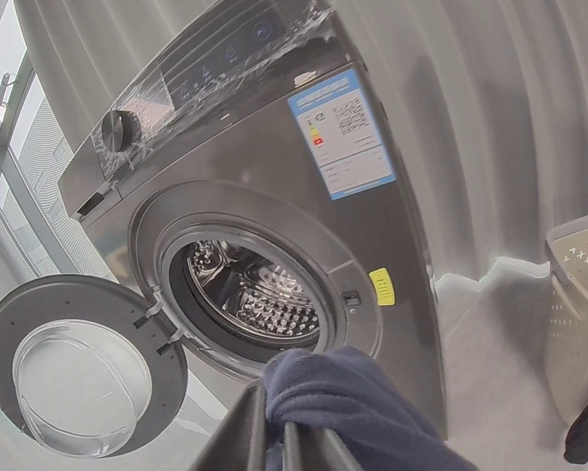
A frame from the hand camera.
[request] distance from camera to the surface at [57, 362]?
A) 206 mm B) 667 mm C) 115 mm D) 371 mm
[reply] D
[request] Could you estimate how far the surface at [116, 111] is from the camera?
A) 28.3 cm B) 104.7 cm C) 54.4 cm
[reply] A
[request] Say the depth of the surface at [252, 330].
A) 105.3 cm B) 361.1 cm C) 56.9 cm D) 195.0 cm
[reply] C
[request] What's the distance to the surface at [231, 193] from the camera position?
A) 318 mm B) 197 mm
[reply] A
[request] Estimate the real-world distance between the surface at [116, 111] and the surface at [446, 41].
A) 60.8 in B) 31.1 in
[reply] B
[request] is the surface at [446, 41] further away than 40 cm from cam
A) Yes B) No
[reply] A
